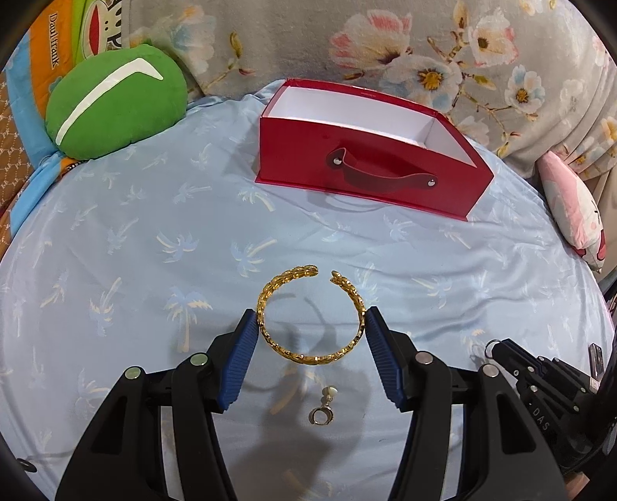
1. Which is closer: point (208, 228), point (317, 108)?
point (208, 228)
2. Is point (208, 309) farther from the camera than point (311, 150), or is it the other way around?
point (311, 150)
3. Which has the lower depth value, point (225, 421) or point (176, 264)?
point (225, 421)
4. the depth at point (197, 100), in m? Leave out the unit.
0.485
5. Measure how far point (311, 150) and point (208, 228) are from each other. (in m) Leave out the unit.
0.145
